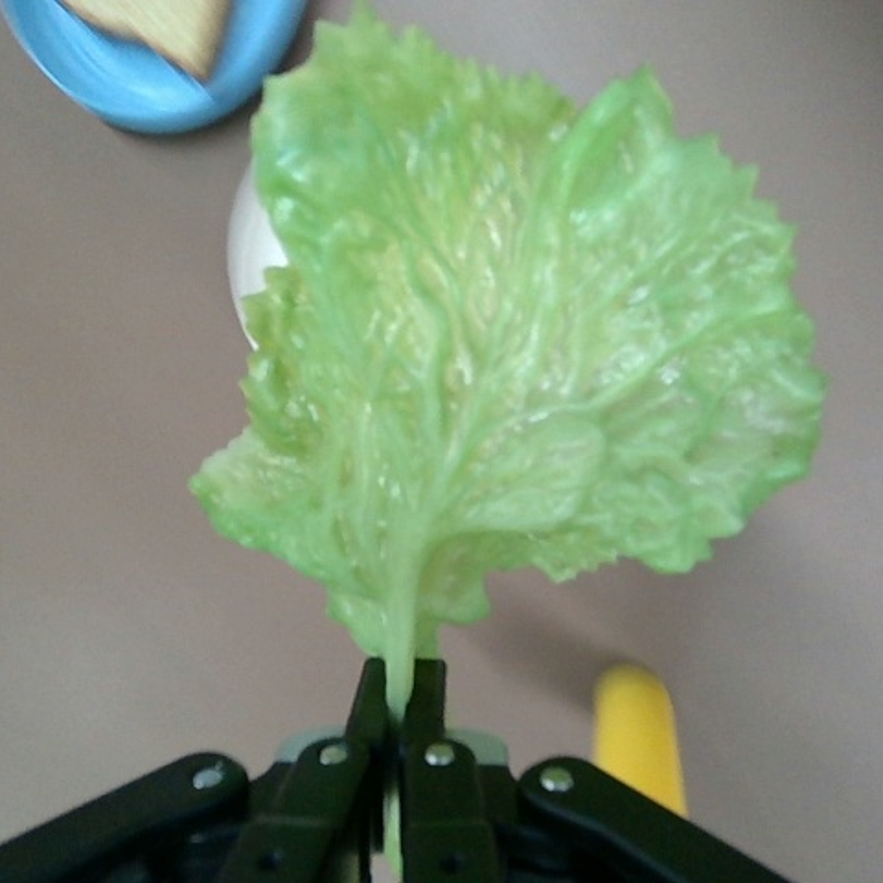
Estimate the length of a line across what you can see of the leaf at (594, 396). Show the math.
Actual size ≈ 10.3 cm
Opposite edges: (249, 336), (816, 436)
Size in pixels = √((816 - 249)² + (436 - 336)²) = 576 px
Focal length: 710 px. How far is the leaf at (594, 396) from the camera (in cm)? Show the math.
Depth = focal length × actual size / size in pixels = 710 × 10.3 / 576 = 12.7 cm
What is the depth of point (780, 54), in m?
0.361
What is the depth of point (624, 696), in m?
0.386
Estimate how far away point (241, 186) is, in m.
0.436
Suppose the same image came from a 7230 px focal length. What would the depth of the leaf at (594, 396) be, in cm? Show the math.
Depth = focal length × actual size / size in pixels = 7230 × 10.3 / 576 = 129.3 cm
